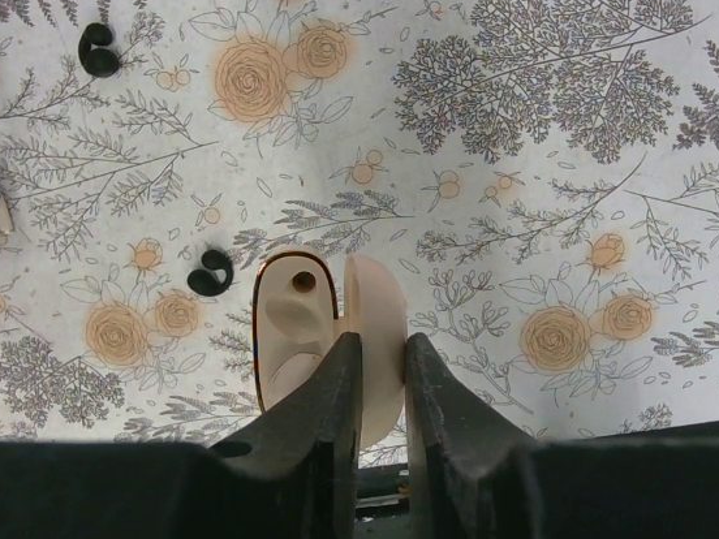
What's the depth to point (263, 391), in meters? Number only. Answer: 0.160
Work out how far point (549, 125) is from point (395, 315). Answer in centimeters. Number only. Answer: 19.5
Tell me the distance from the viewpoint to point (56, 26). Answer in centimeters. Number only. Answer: 31.5
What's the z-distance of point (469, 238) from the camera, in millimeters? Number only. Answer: 309
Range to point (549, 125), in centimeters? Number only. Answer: 29.2
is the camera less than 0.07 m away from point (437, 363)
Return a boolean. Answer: false
